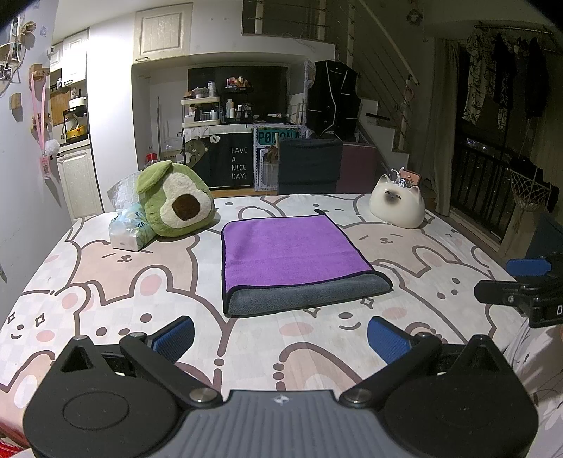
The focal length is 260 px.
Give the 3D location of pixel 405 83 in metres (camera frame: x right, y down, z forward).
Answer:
(1.231, -1.712, 1.955)

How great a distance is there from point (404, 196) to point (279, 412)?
2.380ft

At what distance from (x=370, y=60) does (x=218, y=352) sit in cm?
258.8

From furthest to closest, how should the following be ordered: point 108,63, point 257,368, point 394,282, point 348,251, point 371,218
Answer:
point 108,63, point 371,218, point 348,251, point 394,282, point 257,368

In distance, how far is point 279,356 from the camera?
340 mm

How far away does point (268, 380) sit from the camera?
0.306m

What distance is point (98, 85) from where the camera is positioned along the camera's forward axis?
1.419 meters

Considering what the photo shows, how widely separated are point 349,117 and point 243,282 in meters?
2.116

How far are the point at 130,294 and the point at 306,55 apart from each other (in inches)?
86.21

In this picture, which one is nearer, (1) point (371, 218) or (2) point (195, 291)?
(2) point (195, 291)

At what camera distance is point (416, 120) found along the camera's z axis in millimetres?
2484

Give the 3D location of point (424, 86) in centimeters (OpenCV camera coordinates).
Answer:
(170.0, -201.0, 226.4)

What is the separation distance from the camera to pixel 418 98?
2335 millimetres

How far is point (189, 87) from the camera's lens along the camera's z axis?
6.569ft

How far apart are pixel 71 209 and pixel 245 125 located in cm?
187.0

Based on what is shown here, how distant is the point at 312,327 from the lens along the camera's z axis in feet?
1.266

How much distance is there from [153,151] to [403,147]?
2.534m

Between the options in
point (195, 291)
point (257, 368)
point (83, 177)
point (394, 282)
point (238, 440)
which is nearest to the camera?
point (238, 440)

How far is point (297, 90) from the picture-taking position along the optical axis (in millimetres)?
2032

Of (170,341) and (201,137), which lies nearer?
(170,341)

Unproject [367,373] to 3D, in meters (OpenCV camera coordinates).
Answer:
(0.118, 0.157, 0.316)

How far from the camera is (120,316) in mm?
375
